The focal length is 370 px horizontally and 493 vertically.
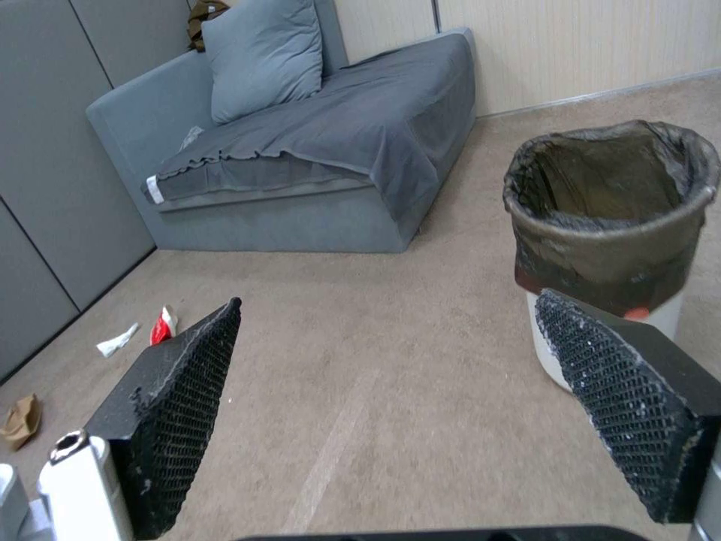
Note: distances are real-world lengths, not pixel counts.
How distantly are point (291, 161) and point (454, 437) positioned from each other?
0.688 meters

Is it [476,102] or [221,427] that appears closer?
[221,427]

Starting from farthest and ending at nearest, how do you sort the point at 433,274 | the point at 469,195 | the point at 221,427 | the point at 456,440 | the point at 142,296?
the point at 142,296 → the point at 469,195 → the point at 433,274 → the point at 221,427 → the point at 456,440

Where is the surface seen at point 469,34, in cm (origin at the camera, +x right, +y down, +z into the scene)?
(40.2, -65.3, 130.9)

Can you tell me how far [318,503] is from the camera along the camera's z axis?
564 millimetres

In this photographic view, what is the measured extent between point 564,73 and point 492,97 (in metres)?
0.246

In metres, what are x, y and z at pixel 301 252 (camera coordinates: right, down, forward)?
(-0.183, -0.057, 1.177)

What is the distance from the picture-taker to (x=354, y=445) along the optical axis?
2.028 ft

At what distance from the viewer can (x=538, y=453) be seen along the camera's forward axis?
52.9 centimetres

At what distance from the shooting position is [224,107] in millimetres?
1551

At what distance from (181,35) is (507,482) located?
78.11 inches

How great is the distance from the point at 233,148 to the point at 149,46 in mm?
876

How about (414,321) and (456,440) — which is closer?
(456,440)

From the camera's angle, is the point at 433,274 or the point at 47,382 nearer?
the point at 433,274

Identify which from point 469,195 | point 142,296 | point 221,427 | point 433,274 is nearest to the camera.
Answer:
point 221,427

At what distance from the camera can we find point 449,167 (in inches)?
46.14

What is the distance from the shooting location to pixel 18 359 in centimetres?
130.9

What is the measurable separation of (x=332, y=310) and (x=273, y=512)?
399mm

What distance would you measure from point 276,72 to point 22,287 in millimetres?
1092

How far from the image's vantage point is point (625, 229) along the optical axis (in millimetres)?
401

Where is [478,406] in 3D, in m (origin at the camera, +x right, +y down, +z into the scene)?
(0.201, 0.165, 0.614)

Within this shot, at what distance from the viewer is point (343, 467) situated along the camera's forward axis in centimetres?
59.4

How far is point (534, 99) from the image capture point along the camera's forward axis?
1330mm
